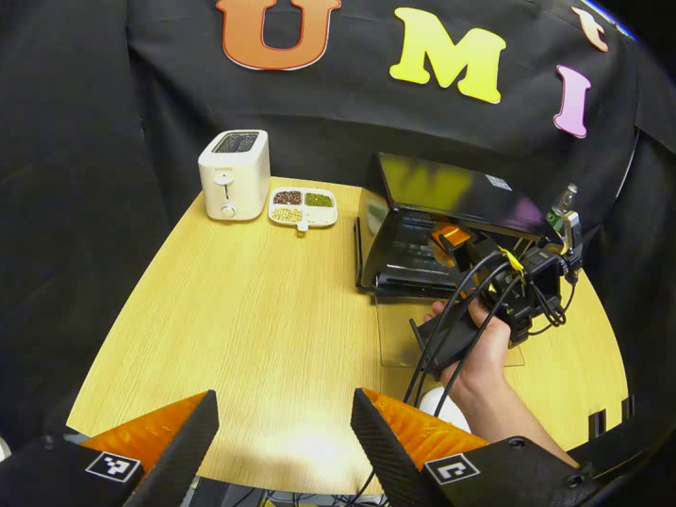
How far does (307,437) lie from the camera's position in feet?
1.007

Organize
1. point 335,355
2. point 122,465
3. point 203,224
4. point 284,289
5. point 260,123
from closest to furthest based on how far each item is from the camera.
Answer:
point 122,465, point 335,355, point 284,289, point 203,224, point 260,123

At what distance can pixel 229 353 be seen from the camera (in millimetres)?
377

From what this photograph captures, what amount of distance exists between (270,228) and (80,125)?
547 mm

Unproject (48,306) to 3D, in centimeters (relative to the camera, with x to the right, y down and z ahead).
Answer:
(-73.0, 14.3, 48.9)

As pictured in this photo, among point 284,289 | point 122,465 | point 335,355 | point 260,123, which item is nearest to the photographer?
point 122,465

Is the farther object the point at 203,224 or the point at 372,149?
the point at 372,149

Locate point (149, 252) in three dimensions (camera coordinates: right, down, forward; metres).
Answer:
(-0.589, -0.013, 0.815)

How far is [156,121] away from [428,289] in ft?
2.720

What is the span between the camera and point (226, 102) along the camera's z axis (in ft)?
2.234

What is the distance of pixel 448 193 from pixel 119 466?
0.499 meters

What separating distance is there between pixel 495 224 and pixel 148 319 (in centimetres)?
54.6

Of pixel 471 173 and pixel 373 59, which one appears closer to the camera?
pixel 471 173

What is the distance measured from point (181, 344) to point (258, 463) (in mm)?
218

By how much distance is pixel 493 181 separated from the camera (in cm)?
54.0

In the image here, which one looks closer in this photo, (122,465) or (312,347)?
(122,465)

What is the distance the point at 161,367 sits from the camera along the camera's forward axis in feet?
1.089

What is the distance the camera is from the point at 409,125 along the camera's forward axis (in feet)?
2.589

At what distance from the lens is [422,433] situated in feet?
0.318

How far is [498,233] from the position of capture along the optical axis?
16.19 inches

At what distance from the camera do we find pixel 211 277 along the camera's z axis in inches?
18.82

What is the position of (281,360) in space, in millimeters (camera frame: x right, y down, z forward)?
(-75, 168, 388)

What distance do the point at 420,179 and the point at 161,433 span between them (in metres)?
0.492
